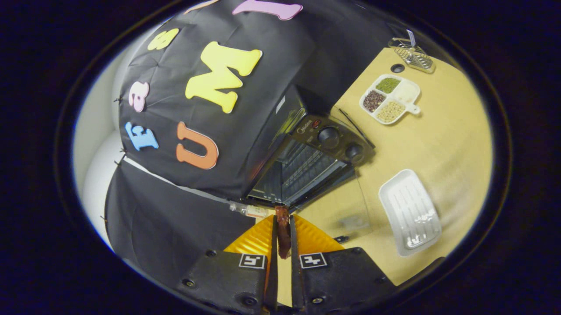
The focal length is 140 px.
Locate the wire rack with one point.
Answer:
[412,54]

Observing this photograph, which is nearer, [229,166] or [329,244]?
[329,244]

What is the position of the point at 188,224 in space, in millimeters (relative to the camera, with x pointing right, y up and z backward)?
(-577, -469, -636)

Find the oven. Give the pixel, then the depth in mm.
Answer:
(306, 153), 446 mm

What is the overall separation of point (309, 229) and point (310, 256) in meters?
0.04

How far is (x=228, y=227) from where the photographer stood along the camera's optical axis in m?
0.74

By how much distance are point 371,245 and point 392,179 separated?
0.490 feet

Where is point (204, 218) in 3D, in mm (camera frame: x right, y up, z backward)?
(-485, -437, -716)

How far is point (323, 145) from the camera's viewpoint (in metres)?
0.22

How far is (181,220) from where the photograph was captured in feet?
2.06

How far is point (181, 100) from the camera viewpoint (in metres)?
0.53

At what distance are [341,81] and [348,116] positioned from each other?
230 mm

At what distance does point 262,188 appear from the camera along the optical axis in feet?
1.40

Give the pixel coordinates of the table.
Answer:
[439, 144]

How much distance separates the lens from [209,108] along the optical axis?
56.8 centimetres

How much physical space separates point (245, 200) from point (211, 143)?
1.508 ft

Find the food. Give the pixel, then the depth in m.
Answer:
[283, 232], 0.109 m

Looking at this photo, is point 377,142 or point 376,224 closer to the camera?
point 376,224

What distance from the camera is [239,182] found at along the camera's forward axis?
82.7 cm

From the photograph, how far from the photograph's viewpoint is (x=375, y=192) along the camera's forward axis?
0.23 m

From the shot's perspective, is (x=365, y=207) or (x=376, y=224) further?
(x=365, y=207)
